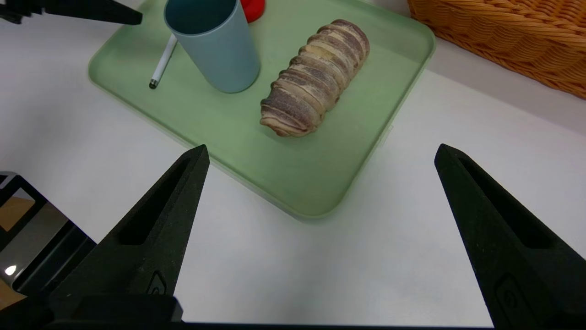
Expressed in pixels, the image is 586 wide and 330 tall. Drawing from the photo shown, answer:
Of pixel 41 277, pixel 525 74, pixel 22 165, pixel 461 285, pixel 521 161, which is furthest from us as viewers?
pixel 41 277

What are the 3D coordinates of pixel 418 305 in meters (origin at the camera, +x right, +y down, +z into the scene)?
(0.110, 0.124, 0.264)

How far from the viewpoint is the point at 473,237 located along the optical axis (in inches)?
3.63

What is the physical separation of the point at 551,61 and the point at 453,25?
9.7 cm

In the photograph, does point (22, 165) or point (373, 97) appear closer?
point (373, 97)

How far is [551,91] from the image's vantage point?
1.025ft

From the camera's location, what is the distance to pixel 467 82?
328 millimetres

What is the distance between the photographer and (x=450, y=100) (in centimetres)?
32.4

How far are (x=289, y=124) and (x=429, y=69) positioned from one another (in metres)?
0.179

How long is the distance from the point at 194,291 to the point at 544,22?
1.280 ft

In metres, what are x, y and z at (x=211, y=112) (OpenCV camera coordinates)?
(-0.100, -0.066, 0.355)

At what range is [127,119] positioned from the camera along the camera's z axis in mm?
370

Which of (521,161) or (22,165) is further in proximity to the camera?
(22,165)

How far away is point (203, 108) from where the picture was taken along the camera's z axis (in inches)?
14.08

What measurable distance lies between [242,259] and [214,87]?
207mm

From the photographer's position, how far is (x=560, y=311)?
62 millimetres

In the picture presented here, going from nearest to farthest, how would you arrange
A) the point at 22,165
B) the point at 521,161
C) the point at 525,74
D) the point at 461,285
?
1. the point at 461,285
2. the point at 521,161
3. the point at 525,74
4. the point at 22,165

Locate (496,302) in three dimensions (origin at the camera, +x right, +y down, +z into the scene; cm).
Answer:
(5.4, 3.7, 8.0)

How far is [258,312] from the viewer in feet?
0.917

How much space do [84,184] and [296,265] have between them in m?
0.267

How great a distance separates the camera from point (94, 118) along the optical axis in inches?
14.86

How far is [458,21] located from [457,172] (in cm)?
27.7

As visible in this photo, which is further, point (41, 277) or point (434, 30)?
point (41, 277)
